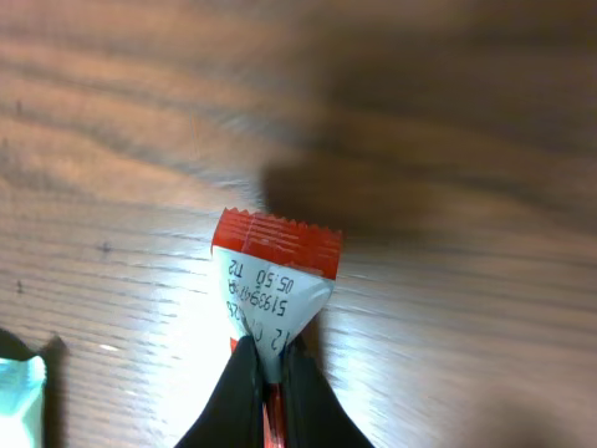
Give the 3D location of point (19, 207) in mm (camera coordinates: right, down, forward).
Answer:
(-94, -6, 128)

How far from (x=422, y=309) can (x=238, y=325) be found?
58 millimetres

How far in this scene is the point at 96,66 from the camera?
0.117 metres

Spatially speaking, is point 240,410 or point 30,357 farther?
point 30,357

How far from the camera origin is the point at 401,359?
0.409ft

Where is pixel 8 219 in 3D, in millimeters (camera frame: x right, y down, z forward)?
(-99, -1, 129)

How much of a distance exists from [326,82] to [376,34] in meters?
0.018

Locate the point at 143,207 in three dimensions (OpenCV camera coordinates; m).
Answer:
(-0.049, -0.005, 0.124)

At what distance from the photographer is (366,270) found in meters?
0.121

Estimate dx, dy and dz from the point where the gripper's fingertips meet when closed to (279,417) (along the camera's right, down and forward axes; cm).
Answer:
(0.4, 0.5, -1.2)

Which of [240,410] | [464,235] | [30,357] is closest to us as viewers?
[240,410]

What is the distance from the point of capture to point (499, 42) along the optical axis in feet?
0.348

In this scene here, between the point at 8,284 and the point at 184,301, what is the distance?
0.066m

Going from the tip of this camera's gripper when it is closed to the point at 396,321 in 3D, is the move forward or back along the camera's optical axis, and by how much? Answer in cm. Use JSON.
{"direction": "forward", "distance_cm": 2.8}

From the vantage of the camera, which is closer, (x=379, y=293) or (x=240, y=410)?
(x=240, y=410)

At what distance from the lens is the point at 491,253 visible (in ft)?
0.381

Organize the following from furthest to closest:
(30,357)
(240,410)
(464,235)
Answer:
(30,357), (464,235), (240,410)

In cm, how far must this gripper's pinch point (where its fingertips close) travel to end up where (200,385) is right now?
5.0

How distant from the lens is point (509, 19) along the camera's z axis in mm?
105

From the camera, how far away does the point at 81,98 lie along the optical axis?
4.69 inches

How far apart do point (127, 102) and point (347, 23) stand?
0.068 meters

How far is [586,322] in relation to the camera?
0.117 meters

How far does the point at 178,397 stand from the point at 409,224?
96 millimetres

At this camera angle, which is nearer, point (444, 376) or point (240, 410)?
point (240, 410)

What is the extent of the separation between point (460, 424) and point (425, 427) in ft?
0.033

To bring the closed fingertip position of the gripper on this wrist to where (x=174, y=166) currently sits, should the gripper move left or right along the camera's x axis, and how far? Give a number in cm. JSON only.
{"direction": "left", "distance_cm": 3.0}

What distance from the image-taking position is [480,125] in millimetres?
110
